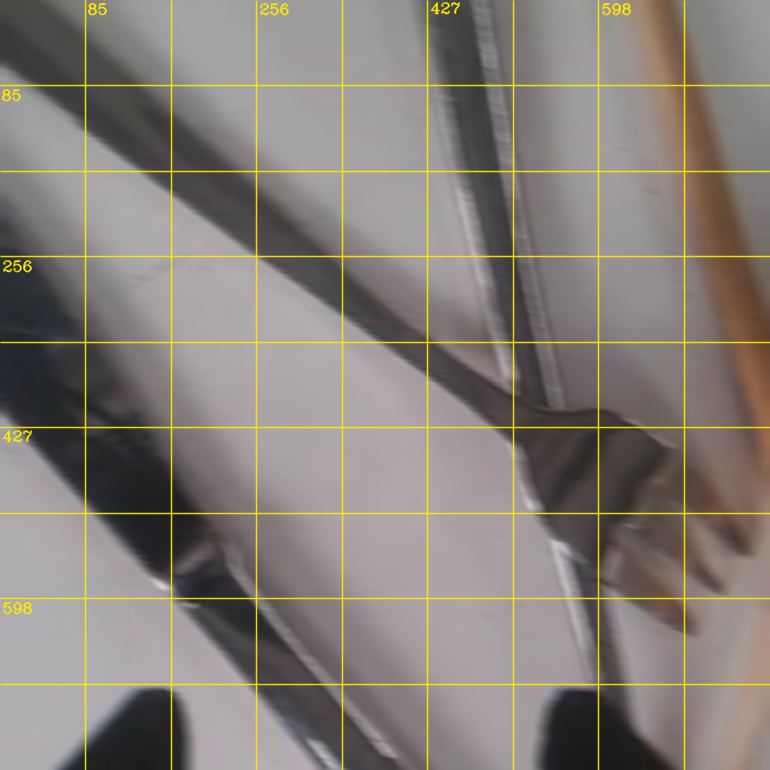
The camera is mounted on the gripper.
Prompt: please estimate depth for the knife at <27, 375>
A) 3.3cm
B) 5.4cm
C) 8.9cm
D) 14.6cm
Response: D

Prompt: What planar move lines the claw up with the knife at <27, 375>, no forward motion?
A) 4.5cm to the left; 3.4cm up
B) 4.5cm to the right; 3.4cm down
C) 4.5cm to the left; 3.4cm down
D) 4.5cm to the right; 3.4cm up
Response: A

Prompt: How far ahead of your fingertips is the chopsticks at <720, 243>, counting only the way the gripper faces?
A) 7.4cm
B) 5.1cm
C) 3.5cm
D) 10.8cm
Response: A

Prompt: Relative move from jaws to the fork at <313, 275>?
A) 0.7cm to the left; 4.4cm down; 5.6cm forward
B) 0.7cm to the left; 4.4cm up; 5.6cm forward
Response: B

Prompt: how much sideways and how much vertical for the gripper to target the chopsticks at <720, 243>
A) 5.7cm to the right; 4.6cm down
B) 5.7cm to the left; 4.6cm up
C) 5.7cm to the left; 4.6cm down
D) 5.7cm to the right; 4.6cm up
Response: D

